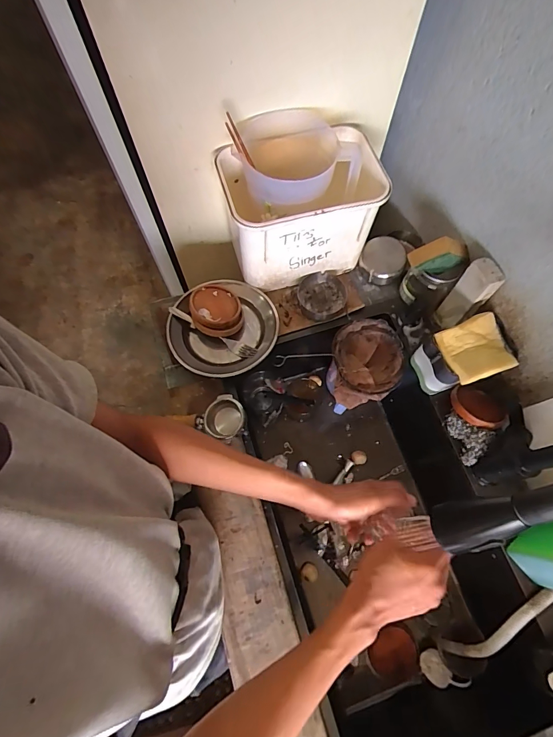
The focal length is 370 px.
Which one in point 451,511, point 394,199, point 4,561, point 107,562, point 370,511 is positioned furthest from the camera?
point 394,199

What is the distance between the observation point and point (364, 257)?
32.16 inches

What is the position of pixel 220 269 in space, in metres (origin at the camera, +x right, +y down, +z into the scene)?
(-0.151, -0.267, 1.002)

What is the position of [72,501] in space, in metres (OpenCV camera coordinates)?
(-0.172, 0.112, 0.312)

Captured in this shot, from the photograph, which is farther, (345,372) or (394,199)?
(394,199)

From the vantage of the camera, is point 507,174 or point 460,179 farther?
point 460,179

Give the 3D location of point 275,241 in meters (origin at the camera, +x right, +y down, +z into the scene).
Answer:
(-0.002, -0.220, 0.639)

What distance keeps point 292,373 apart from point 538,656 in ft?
2.213

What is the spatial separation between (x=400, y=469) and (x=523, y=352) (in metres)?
0.390

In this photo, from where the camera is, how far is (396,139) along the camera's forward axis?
80.0 centimetres

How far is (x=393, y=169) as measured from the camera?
32.87 inches

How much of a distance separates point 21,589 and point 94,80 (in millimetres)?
638

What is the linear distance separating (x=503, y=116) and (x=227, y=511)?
0.746 m

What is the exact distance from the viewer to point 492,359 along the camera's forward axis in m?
0.601

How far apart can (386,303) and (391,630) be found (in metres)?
0.675

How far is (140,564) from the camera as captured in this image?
0.344 m

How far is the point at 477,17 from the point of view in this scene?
551 millimetres

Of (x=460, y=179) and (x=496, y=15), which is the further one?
(x=460, y=179)

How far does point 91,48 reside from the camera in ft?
1.651

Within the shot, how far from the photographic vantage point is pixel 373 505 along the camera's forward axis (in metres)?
0.475

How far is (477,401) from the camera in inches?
27.14

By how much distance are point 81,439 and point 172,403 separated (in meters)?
0.342

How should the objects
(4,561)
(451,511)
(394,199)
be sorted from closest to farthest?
(4,561)
(451,511)
(394,199)
